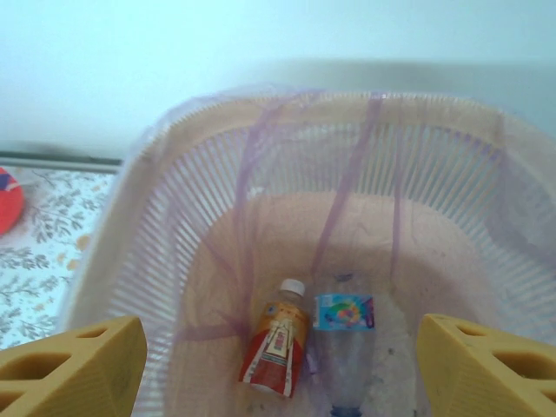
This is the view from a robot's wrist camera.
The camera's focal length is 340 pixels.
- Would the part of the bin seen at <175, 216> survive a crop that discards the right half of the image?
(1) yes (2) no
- 1
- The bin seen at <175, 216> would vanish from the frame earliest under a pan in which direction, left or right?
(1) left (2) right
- 2
